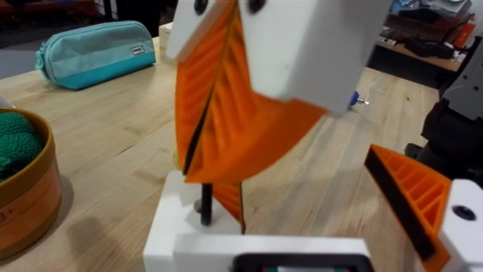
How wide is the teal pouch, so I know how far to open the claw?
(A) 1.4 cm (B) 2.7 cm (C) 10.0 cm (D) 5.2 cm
C
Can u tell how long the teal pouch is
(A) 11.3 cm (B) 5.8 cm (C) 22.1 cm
C
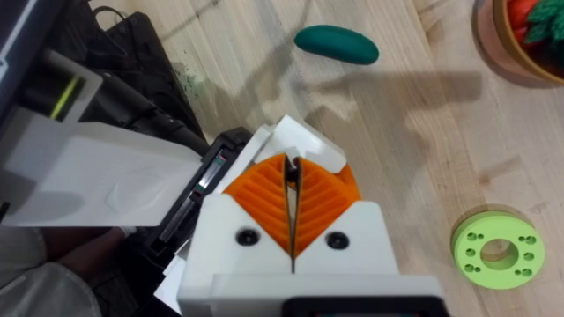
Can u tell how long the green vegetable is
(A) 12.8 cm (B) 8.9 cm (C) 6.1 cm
B
